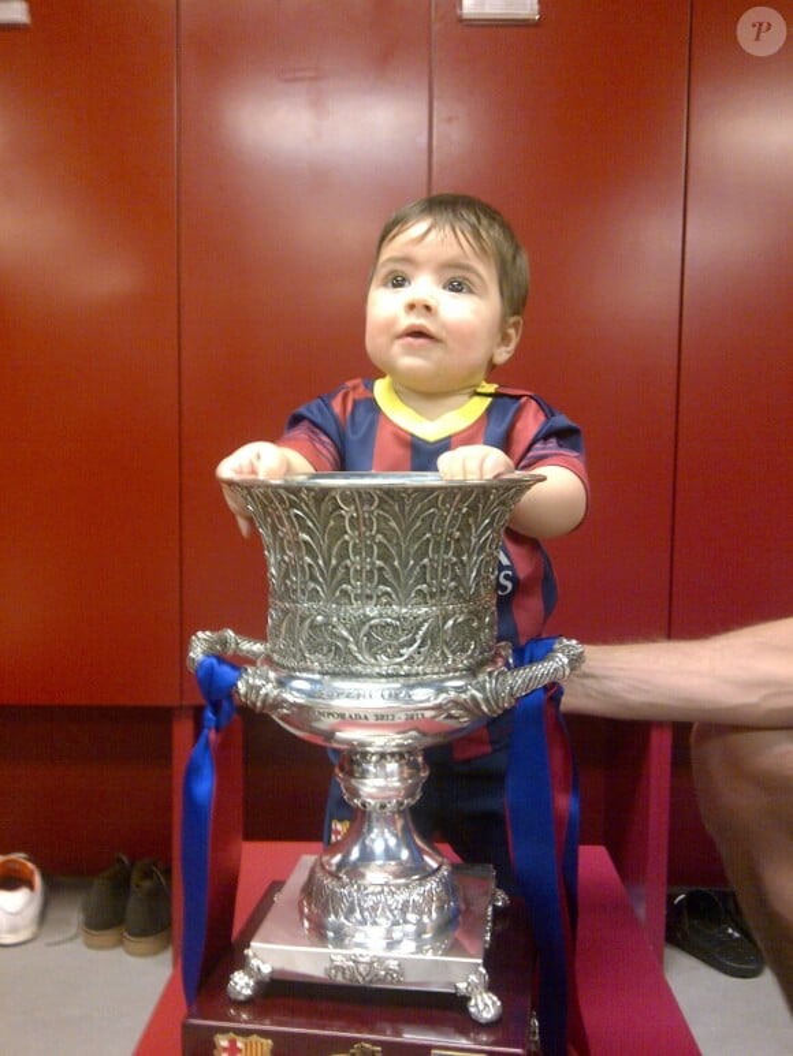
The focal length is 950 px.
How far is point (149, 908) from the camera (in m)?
1.85
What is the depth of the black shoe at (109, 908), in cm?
187.2
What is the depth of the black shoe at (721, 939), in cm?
184.8
